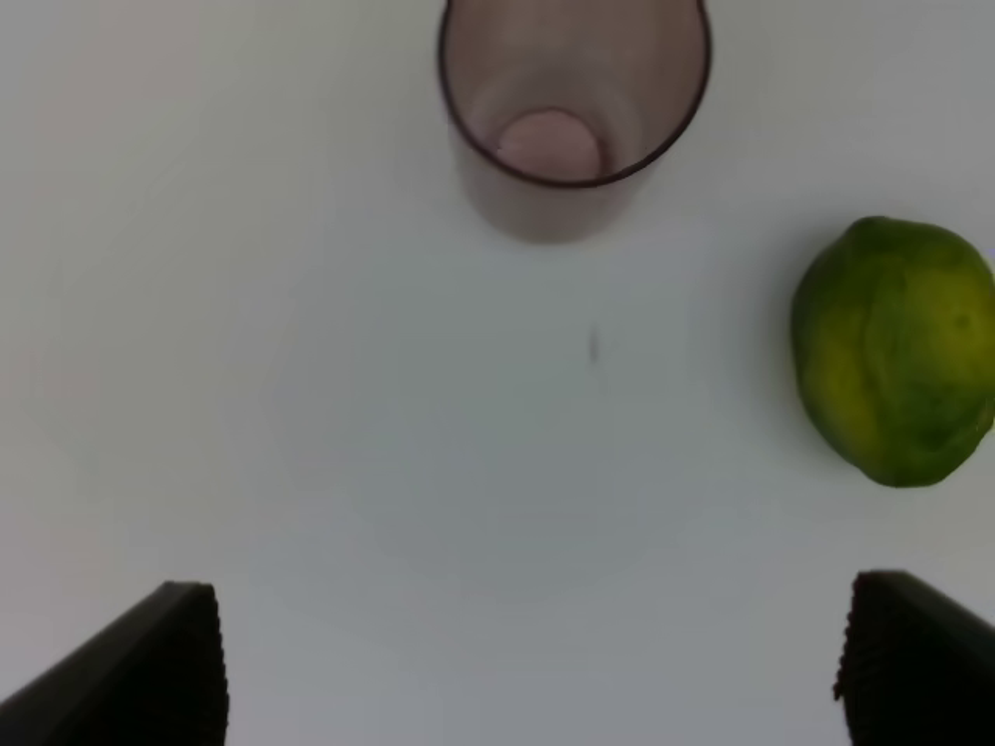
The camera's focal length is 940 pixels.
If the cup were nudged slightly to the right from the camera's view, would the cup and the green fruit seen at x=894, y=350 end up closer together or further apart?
closer together
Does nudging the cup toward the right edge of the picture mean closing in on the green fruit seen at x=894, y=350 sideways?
yes
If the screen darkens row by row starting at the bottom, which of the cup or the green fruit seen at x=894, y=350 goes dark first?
the green fruit
